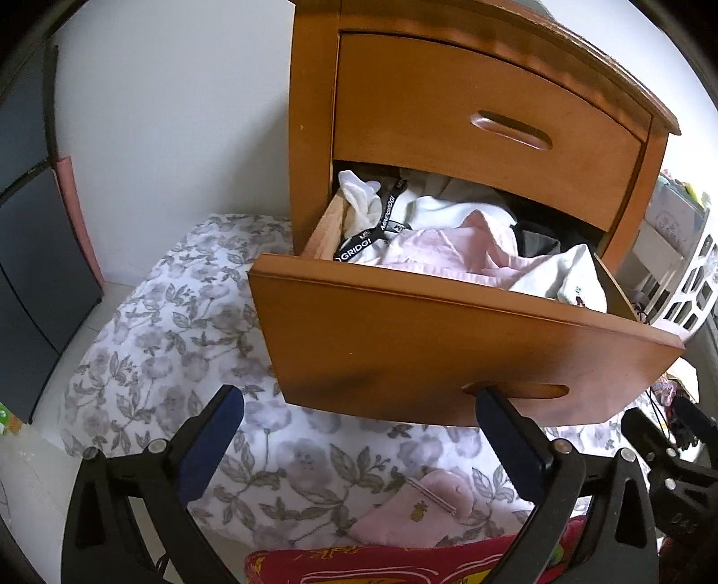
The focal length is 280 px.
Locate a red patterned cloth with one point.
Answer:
(381,562)

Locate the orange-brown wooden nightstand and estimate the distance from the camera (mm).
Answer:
(448,103), 210 mm

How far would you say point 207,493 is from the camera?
250mm

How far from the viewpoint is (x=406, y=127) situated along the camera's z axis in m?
0.238

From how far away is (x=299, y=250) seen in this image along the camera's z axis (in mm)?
356

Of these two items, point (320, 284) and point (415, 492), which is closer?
point (320, 284)

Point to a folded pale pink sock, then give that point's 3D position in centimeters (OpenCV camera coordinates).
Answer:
[417,508], at (7.2, 23.7, 26.4)

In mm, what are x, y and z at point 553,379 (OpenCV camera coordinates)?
(150, 53, 169)

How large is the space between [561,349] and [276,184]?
0.743 metres

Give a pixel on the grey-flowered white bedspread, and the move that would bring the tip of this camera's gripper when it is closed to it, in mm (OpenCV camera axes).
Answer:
[170, 333], offset (-339, 6, 285)

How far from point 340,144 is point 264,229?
466 mm

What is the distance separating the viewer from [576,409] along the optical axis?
20.4 centimetres

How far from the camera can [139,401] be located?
0.315 metres

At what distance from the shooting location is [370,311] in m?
0.143

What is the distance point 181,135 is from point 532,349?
944mm

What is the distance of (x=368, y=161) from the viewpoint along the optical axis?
0.888 ft

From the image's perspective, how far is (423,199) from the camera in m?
0.315

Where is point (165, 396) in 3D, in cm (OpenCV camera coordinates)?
(-29.5, 13.2, 33.4)

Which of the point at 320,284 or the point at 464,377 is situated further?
the point at 464,377

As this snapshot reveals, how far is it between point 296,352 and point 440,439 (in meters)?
0.260

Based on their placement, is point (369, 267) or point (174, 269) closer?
point (369, 267)
